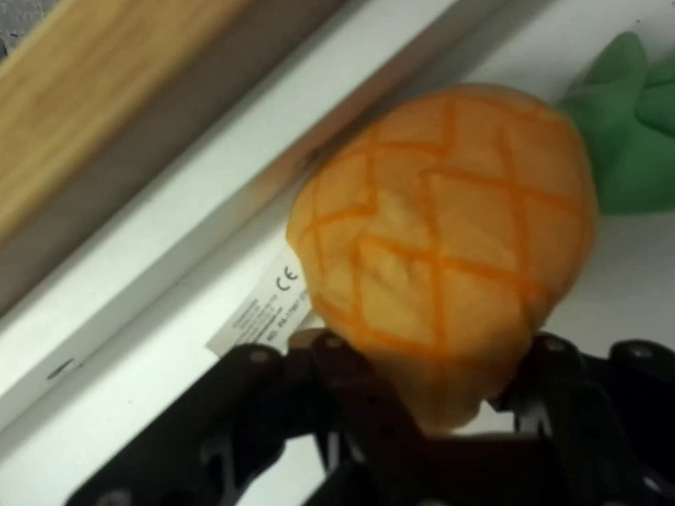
Prompt: Less than 0.2 m between the lens and the point at column 403, row 342? Answer yes or no.
Response: yes

Prompt: Compute the depth of the point at column 617, row 95 in camera coordinates. [metres]
Response: 0.155

Prompt: The orange pineapple toy @ column 455, row 224 — depth? [metres]
Response: 0.115

Prompt: Based on this photo, what's the distance between the point at column 146, row 465 and the orange pineapple toy @ column 455, row 224? [metres]
Response: 0.078

Prompt: Could you estimate how far the point at column 368, row 164 is from the camera? [metres]
Response: 0.126

Prompt: With the point at column 508, row 459 as zero, what's the depth of the point at column 639, row 37? [metres]
Response: 0.085

Prompt: What's the 3D distance the point at column 639, row 37 to the point at column 617, row 95? [metres]
Response: 0.038

